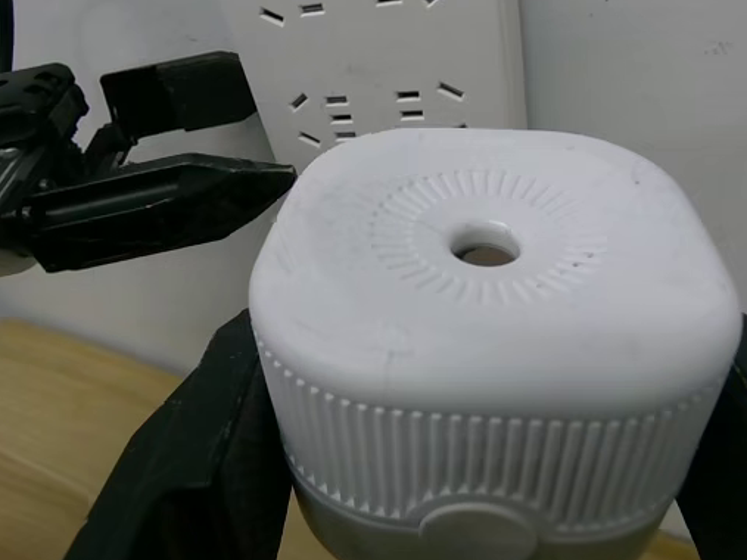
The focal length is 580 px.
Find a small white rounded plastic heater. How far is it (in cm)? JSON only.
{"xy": [495, 313], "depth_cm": 6.1}
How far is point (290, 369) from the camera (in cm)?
6.1
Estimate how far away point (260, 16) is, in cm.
17.8
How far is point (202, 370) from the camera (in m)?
0.07
